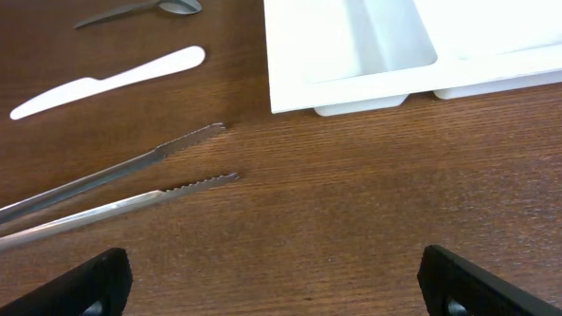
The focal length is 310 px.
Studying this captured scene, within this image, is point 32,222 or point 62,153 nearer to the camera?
point 32,222

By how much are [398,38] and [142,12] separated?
0.786ft

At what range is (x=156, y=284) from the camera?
0.178m

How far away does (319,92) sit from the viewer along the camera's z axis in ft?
0.538

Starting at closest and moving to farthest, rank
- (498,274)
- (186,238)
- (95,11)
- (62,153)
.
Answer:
1. (498,274)
2. (186,238)
3. (62,153)
4. (95,11)

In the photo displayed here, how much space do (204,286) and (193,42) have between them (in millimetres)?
199

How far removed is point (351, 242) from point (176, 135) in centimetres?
14.1

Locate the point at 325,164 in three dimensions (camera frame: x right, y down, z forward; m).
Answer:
(0.028, 0.004, 0.195)

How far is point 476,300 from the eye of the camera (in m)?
0.070

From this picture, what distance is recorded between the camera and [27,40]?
1.008 ft

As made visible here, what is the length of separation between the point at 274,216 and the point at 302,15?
173 millimetres

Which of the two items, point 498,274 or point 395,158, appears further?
point 395,158

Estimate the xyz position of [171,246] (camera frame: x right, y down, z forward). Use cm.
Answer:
(-6.7, 5.4, 18.7)

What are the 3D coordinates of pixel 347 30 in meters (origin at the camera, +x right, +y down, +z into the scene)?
(0.052, -0.101, 0.243)

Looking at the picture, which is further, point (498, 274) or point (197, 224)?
point (197, 224)

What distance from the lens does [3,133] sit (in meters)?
0.252

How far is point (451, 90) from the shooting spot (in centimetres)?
19.5

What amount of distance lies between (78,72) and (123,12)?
0.257 feet

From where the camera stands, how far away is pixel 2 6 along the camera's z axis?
34.5cm

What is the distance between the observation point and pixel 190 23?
0.912ft

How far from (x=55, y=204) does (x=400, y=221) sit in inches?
9.02

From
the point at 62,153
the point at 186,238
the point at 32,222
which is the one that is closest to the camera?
the point at 186,238

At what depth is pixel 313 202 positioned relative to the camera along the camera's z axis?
7.31 inches
